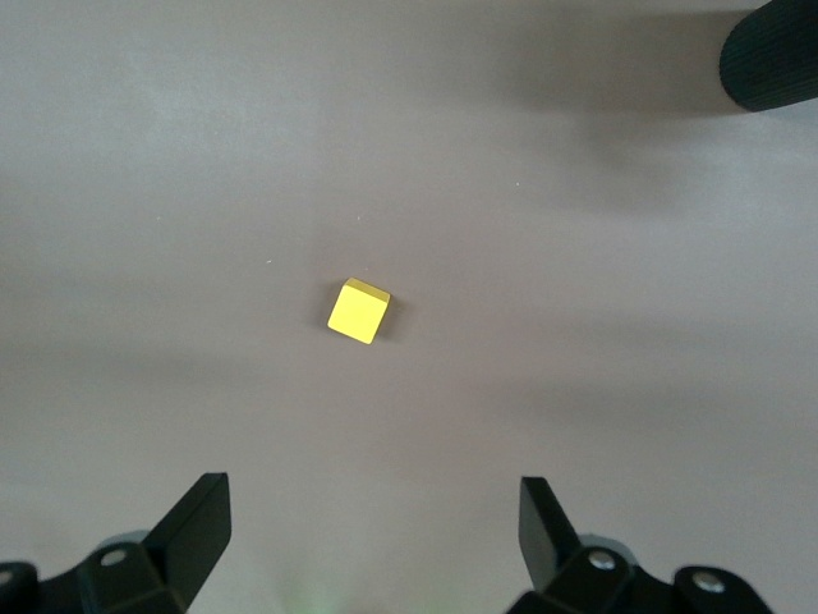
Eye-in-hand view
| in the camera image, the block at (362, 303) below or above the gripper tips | above |
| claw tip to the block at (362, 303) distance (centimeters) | 35.8 |
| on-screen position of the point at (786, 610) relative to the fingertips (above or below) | below |
